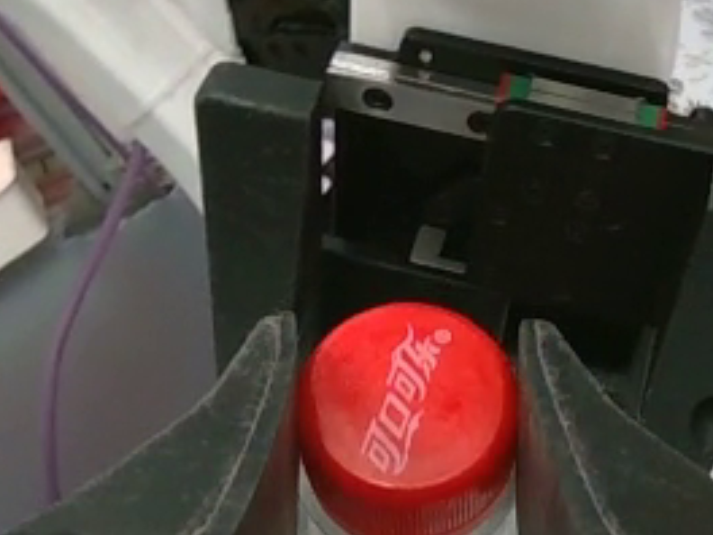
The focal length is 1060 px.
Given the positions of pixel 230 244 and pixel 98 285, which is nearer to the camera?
pixel 230 244

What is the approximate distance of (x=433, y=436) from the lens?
0.433ft

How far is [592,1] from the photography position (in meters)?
0.18

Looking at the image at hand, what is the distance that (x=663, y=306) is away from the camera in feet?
0.64

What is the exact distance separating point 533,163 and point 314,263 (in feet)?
0.15

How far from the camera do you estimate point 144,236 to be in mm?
846

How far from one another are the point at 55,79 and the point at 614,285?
2.276ft

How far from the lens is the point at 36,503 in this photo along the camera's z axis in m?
0.69

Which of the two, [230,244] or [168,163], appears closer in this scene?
[230,244]

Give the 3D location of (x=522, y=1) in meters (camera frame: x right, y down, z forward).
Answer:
(0.029, -0.047, 0.182)

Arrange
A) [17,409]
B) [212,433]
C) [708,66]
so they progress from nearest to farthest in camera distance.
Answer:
[212,433] → [708,66] → [17,409]

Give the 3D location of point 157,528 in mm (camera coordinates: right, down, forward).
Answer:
(-14, 19, 79)

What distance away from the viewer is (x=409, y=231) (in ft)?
0.73

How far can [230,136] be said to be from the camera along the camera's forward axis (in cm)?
18.5

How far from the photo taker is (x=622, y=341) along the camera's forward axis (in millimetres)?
227

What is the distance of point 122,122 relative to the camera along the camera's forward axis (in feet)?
1.64

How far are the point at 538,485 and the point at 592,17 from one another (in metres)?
0.10

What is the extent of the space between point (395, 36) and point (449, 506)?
0.10m

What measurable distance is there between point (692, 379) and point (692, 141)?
0.04 meters

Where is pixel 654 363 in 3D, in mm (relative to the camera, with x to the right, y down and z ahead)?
(54, 17, 188)

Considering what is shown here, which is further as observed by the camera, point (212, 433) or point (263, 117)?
point (263, 117)

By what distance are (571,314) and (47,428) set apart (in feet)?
1.84

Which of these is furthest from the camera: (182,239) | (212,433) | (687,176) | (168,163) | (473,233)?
(182,239)
